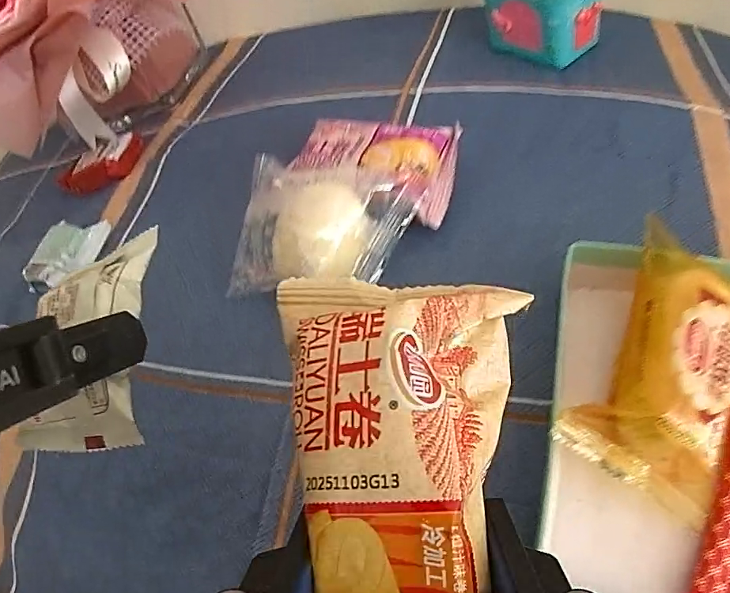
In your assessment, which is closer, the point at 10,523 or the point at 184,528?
the point at 184,528

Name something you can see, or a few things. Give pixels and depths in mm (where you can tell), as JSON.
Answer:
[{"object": "pink packet", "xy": [391, 150], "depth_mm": 255}, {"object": "yellow packet", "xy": [683, 364], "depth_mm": 138}, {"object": "flower bouquet", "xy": [74, 32], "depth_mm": 257}, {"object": "orange-and-cream snack bag", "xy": [399, 458], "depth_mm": 91}, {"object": "clear-wrapped bun", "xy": [312, 221]}, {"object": "green-rimmed tray", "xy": [565, 395]}]

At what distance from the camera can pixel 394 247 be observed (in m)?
0.26

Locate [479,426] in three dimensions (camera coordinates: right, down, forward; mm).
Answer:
(25, 28, 100)

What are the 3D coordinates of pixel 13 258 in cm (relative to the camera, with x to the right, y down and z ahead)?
(-34.5, -5.4, 38.8)

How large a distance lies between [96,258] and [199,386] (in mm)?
172

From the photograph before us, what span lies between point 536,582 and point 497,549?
13 mm

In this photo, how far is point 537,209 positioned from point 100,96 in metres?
0.33

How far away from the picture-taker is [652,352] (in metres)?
0.15

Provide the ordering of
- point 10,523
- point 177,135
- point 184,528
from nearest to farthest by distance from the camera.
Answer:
point 184,528
point 10,523
point 177,135

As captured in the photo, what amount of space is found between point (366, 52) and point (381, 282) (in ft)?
0.82

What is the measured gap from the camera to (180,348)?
261mm

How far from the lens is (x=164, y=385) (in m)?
0.25

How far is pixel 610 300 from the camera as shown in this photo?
8.20 inches

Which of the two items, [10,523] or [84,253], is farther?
[84,253]

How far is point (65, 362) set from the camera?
9.0 cm

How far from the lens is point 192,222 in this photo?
0.32m

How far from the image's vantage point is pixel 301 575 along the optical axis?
0.08 m
